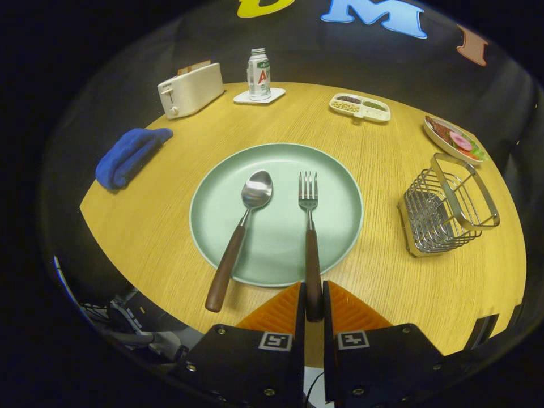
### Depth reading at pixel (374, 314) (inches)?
3in.

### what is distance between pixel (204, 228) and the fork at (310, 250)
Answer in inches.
5in.

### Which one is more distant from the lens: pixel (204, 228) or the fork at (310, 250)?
Pixel (204, 228).

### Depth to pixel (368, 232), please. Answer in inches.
8in.

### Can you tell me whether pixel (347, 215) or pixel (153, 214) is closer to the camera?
Pixel (347, 215).

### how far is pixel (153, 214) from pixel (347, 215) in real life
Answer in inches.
11in.

